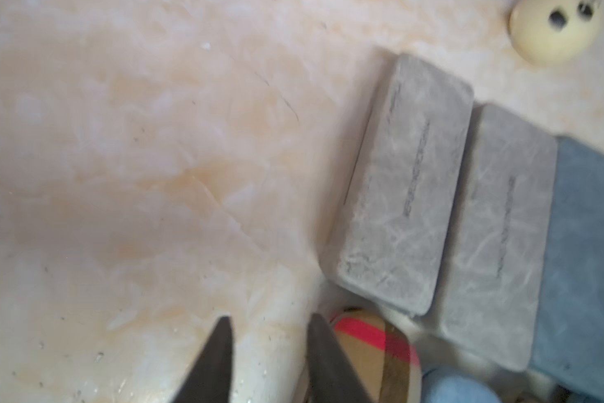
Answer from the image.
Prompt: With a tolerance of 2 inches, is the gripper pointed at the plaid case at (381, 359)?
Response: No

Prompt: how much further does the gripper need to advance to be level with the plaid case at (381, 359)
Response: Still 3 centimeters.

